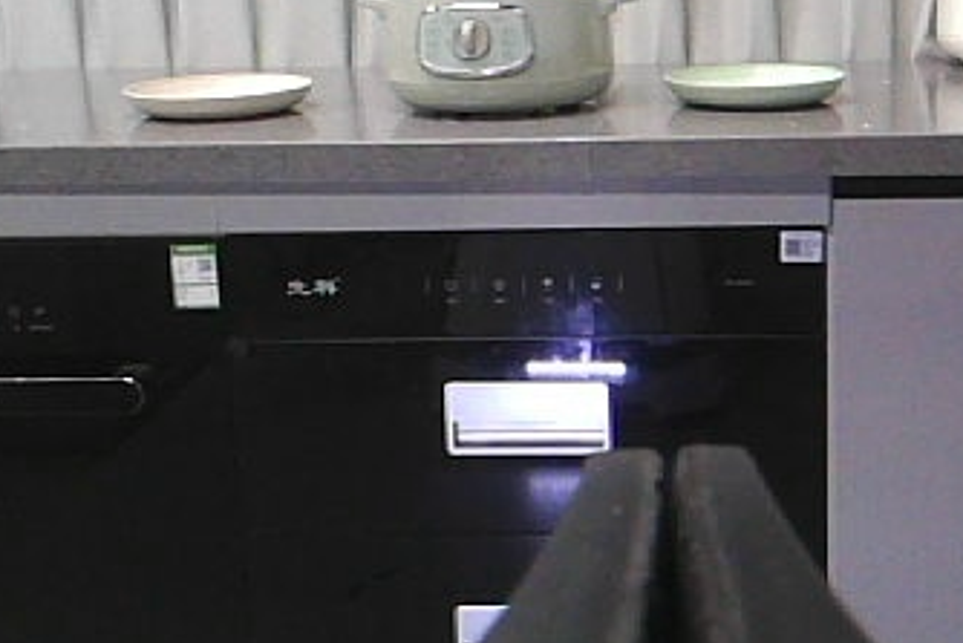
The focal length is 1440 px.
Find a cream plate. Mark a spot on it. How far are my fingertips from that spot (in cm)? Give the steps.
Where the fingertips would meet: at (673, 556), depth ≈ 12.0 cm
Cream plate: at (194, 96), depth ≈ 148.1 cm
Ahead = object depth − fingertip depth = 148.1 − 12.0 = 136.1 cm
Right of the fingertips ≈ -49.0 cm
Down from the fingertips ≈ -13.3 cm
Distance = √(ahead² + right² + down²) = √(136.1² + (-49.0)² + (-13.3)²) = 145.3 cm
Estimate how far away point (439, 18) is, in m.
1.419
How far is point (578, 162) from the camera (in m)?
1.335
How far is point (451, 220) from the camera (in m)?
1.361
